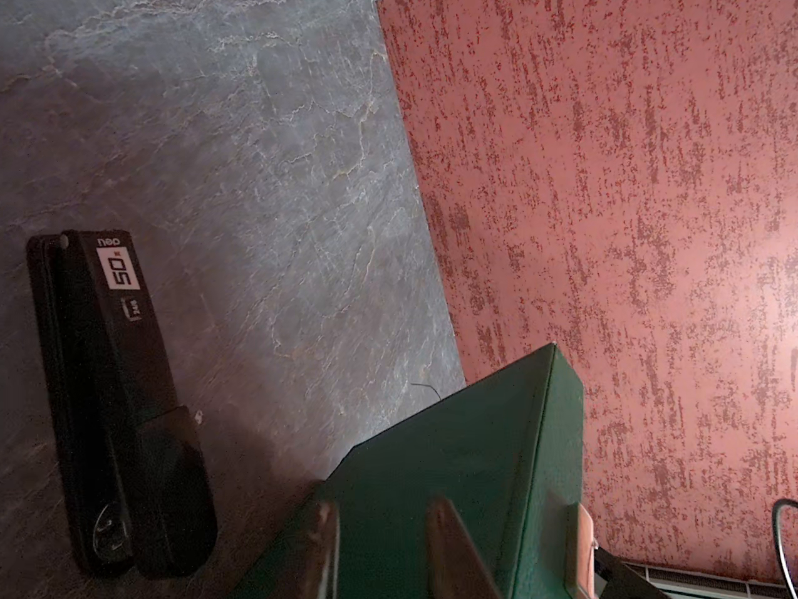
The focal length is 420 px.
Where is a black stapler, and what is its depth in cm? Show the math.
Location: (132, 470)
Edge pixels: (52, 415), (176, 394)
Size in the image = √((176 − 52)² + (415 − 394)²) = 126 px
Physical size ≈ 5.7 cm
Depth = focal length × physical size ÷ size in the image = 420 × 5.7 ÷ 126 = 19.0 cm
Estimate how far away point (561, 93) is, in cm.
56.6
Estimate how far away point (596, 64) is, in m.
0.539
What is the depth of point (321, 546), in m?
0.078
